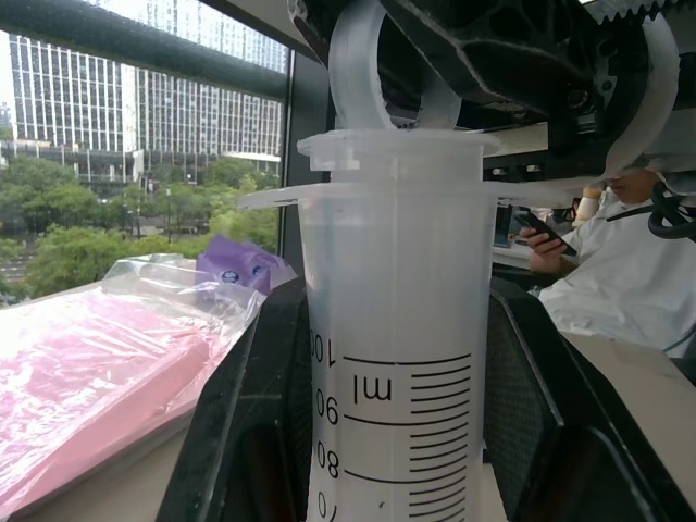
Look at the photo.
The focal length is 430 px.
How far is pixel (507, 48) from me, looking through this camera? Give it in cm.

7.7 cm.

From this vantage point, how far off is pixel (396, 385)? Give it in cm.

7.4 cm.

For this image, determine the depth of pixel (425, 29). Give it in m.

0.075 m.

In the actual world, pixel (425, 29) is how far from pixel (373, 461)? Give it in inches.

3.0 in.

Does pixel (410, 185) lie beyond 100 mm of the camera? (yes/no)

No.

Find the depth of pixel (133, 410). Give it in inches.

11.1 in.

